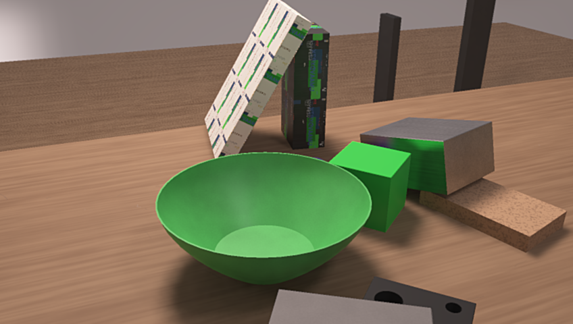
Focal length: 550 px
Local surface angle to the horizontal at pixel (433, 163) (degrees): 90
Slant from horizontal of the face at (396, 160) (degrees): 0
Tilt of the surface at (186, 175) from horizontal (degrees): 71
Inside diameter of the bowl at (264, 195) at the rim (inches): 6.1
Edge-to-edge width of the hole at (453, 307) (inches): 0.4
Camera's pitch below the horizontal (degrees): 25
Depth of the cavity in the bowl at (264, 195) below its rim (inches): 1.9
